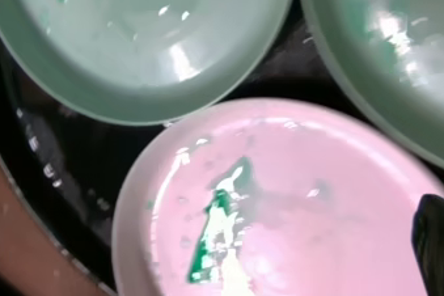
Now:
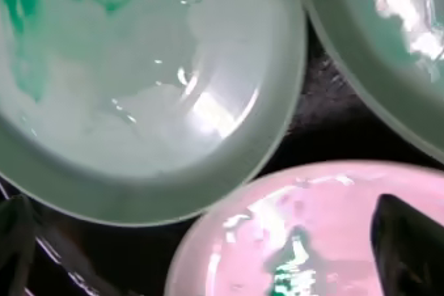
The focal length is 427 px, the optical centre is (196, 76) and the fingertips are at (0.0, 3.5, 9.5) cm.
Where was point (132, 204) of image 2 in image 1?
[115, 106]
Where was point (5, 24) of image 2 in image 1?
out of view
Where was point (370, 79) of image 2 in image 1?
[332, 42]
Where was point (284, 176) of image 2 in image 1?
[245, 107]
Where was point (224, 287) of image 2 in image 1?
[171, 198]
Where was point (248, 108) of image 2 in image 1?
[229, 48]
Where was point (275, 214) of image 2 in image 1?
[230, 142]
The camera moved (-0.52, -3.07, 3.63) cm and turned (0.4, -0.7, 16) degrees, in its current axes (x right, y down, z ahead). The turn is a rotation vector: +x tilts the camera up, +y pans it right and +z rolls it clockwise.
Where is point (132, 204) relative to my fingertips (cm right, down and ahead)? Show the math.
Match in image 1: (115, 106)
Lens distortion: small
Corrected for the turn = (115, 106) rotated by (-0.4, 0.7, -16) degrees = (132, 129)
Shift in y = 129 - 204 = -75 px
Pixels from centre = 129 - 76 = 53 px
Depth = (focal length * move down - pixels from centre * move ahead) / shift = (427 * (-3.07) - 53 * 3.63) / (-75) = (-1310.89 - 192.39) / (-75) = -1503.28 / (-75) = 20.0 cm
Right of the camera = (x - centre x) * depth / focal length = (132 - 196) * 20.0 / 427 = -3.0 cm
Down from the camera = (y - centre y) * depth / focal length = (204 - 76) * 20.0 / 427 = 6.0 cm
Offset = (right, down, depth) - fingertips = (-3.0, 6.0, 20.0) - (0.0, 3.5, 9.5) = (-3.0, 2.5, 10.5) cm
Is that point where the fingertips would close? no
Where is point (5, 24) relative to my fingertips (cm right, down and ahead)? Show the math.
Match in image 1: out of view, so can't triangulate
Depth by eye: about 20.3 cm
Right of the camera = (x - centre x) * depth / focal length = (5 - 196) * 20.3 / 427 = -9.1 cm
Down from the camera = (y - centre y) * depth / focal length = (24 - 76) * 20.3 / 427 = -2.5 cm
Offset = (right, down, depth) - fingertips = (-9.1, -2.5, 20.3) - (0.0, 3.5, 9.5) = (-9.1, -6.0, 10.8) cm
Is that point where the fingertips would close? no
